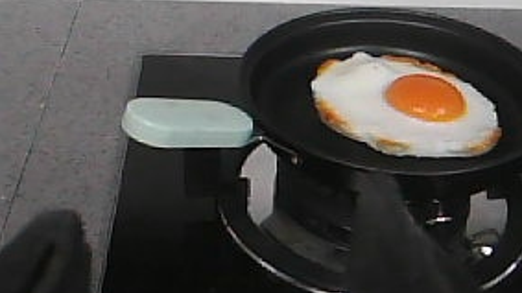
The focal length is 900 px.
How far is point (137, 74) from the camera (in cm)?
65.4
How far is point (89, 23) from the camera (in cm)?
72.2
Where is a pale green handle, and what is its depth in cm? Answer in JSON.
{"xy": [152, 120], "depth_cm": 39.2}
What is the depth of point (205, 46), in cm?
69.1
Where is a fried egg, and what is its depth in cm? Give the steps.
Position in the image: (403, 105)
Endpoints: (312, 95), (497, 118)
Size in pixels = √((497 − 312)² + (118 − 95)²) = 186 px
Real size ≈ 9.7 cm
Depth = focal length × real size ÷ size in pixels = 900 × 9.7 ÷ 186 = 46.9 cm
